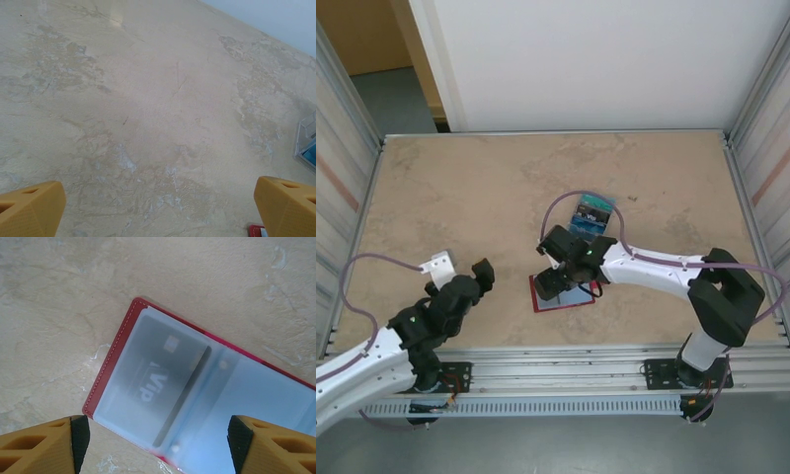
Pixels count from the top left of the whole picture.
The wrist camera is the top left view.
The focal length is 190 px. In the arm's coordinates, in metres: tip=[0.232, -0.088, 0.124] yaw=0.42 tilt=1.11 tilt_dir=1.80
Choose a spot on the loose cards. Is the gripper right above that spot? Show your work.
Loose cards: at (311, 156)
Where the gripper would land: (113, 218)
Error right in the picture: about 0.292 m
Error up in the picture: about 0.100 m
Picture right, in the arm's axes = (cos(yaw), sin(yaw)) = (cos(0.42), sin(0.42)) = (0.913, 0.408)
Picture up, in the arm's axes = (-sin(yaw), cos(yaw)) = (-0.408, 0.913)
Move = error right * picture right + error up * picture up = 0.292 * (0.913, 0.408) + 0.100 * (-0.408, 0.913) = (0.226, 0.210) m
Target = tip + move = (0.232, -0.088) + (0.226, 0.210) = (0.458, 0.122) m
Distance to move = sqrt(0.226^2 + 0.210^2) = 0.309 m
Lined up (within 0.02 m)? 0.309 >= 0.02, so no
